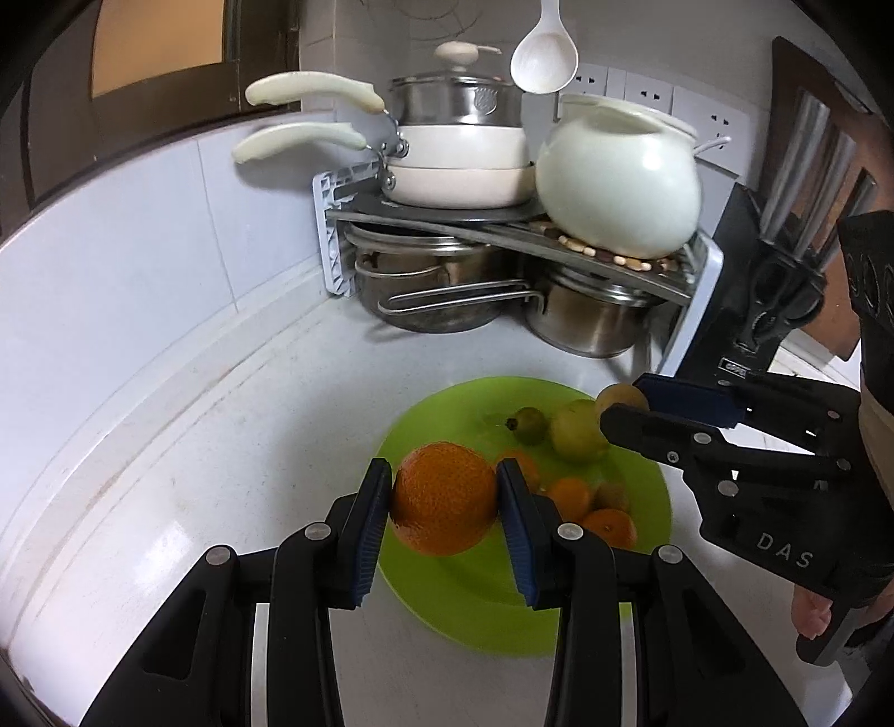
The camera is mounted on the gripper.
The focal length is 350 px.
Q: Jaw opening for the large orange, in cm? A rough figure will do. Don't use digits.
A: Three centimetres
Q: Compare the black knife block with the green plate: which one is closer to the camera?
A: The green plate
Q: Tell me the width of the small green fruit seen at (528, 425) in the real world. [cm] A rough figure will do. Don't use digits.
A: Three centimetres
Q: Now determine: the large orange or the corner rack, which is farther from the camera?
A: The corner rack
